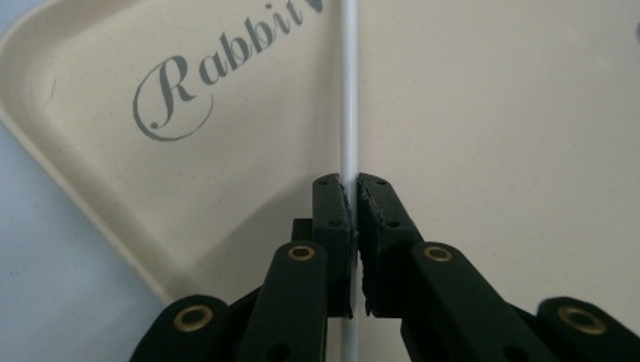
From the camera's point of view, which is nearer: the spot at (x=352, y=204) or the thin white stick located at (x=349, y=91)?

The spot at (x=352, y=204).

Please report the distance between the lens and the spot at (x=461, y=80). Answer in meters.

0.155 m.

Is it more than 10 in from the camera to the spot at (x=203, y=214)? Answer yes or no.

No.

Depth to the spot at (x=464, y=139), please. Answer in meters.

0.144 m.

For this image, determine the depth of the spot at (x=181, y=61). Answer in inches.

5.4 in.

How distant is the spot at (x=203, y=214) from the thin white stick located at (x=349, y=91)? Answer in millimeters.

77 mm.

